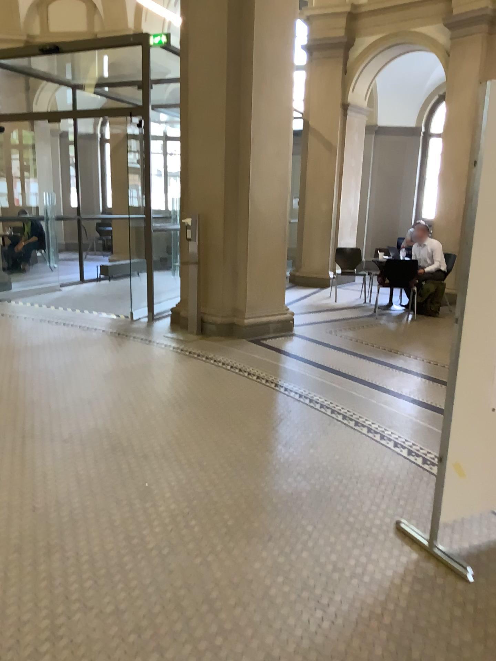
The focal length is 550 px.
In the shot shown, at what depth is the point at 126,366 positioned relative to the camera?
4906 mm

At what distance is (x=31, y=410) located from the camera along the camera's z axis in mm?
3879

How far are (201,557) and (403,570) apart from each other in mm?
846

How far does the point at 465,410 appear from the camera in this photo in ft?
7.55

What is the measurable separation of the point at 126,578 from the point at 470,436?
60.9 inches

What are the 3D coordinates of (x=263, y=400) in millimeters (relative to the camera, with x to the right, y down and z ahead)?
(112, 555, 4250)

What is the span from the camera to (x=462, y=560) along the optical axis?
7.83ft

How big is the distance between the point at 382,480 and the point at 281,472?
0.56m

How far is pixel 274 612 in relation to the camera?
204 centimetres

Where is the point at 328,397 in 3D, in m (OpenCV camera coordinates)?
(0.62, 0.54, 4.33)

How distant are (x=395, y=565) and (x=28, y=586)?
1488 millimetres

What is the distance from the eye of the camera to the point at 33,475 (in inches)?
118

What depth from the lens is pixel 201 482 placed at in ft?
9.71

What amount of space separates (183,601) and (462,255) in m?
1.74

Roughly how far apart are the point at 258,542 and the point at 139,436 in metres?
1.32

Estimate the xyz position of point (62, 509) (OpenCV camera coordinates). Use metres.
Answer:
(-0.91, 0.87, 2.67)

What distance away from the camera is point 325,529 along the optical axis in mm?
2562

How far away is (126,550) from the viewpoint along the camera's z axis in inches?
93.3
